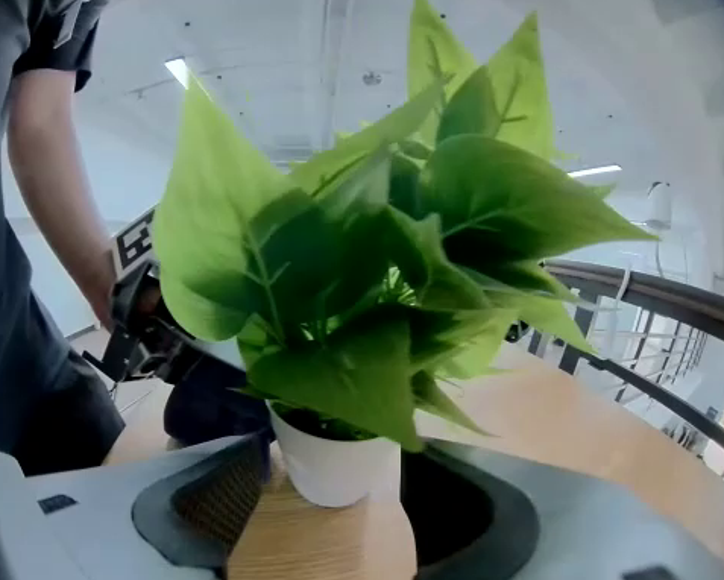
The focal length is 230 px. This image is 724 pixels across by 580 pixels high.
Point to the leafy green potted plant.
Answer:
(349,283)

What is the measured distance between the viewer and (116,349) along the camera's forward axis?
0.127 metres

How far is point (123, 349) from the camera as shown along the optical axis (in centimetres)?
12.8

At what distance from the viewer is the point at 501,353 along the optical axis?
20.99 inches

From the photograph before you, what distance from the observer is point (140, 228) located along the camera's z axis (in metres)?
0.151

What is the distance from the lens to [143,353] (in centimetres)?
13.6
